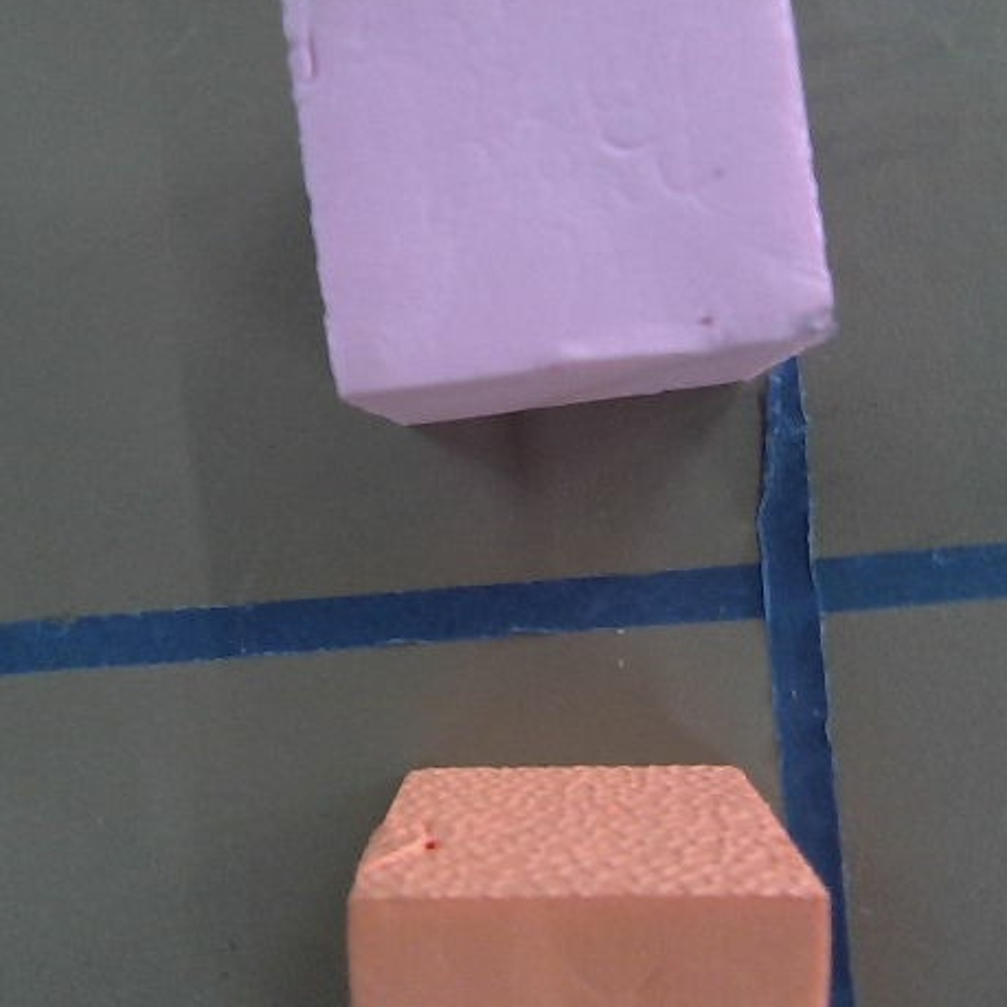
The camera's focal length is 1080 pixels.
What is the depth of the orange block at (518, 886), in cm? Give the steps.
Real size ≈ 5.1 cm
Endpoints: (354, 886), (821, 886)
Size in pixels = 821 - 354 = 467 px
Depth = focal length * real size / size in pixels = 1080 * 5.1 / 467 = 11.8 cm
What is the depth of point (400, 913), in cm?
11.2
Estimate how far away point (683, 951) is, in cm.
11.3
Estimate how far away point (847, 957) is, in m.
0.169
